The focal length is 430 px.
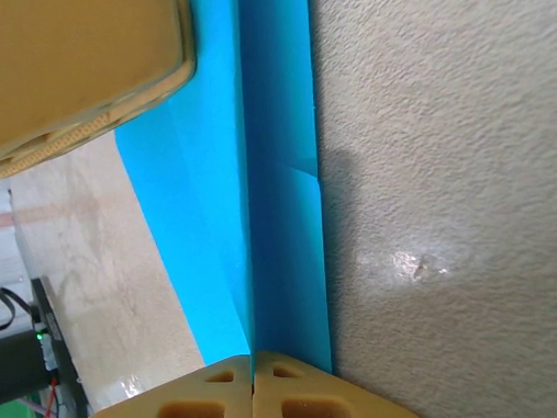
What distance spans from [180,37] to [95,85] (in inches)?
0.66

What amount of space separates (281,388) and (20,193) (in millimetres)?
520

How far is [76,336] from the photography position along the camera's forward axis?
34.2cm

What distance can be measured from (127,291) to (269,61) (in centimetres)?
14.5

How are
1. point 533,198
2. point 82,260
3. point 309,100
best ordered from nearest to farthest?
1. point 533,198
2. point 309,100
3. point 82,260

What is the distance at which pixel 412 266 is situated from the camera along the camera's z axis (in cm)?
6.3

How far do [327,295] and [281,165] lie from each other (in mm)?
25

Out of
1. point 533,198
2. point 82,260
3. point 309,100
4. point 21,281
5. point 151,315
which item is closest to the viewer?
point 533,198

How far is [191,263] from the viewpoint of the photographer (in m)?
0.121

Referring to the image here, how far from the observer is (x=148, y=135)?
0.410ft

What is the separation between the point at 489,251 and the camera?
5.4 centimetres

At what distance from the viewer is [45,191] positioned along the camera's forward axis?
12.97 inches

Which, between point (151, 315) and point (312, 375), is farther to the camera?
point (151, 315)

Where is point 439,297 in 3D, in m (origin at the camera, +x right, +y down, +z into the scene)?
(0.022, 0.012, 0.060)

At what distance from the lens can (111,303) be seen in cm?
21.8

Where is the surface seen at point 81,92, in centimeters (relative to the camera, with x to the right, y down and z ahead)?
(-2.9, -1.7, 6.2)

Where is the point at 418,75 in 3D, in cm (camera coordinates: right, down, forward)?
(1.8, -1.7, 5.7)

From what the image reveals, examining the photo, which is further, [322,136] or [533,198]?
[322,136]

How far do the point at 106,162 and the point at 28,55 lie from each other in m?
0.128

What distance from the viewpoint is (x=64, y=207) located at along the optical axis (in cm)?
27.6

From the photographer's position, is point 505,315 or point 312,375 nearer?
point 505,315

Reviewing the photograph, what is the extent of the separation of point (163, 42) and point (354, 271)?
48 millimetres

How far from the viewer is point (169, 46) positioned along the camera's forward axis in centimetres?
6.7
